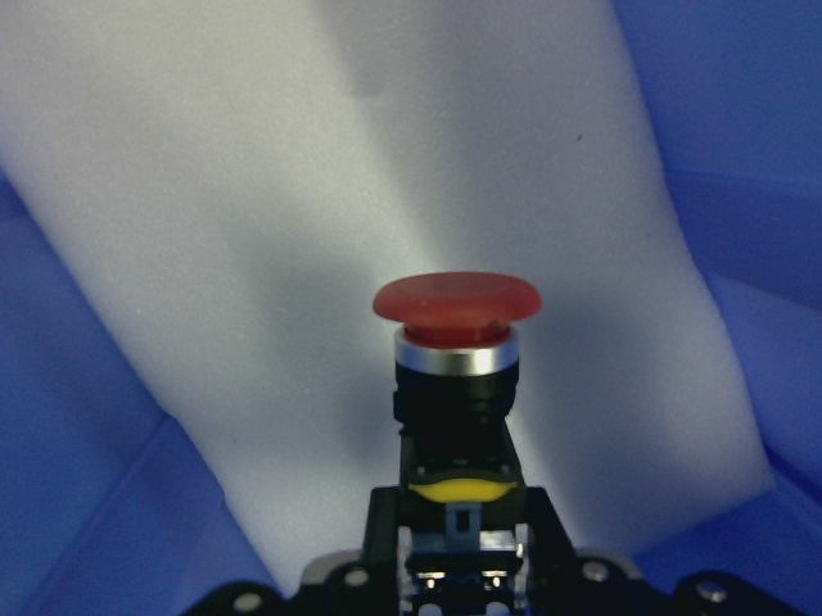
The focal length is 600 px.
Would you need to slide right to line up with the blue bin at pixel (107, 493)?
no
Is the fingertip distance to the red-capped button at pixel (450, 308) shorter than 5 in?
yes
